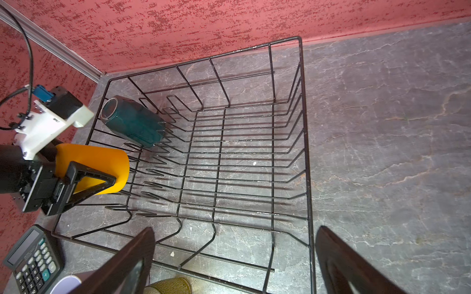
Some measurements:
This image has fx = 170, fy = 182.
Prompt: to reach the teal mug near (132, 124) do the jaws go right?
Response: no

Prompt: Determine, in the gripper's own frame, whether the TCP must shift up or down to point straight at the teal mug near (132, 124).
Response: down

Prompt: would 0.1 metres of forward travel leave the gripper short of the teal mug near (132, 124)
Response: yes

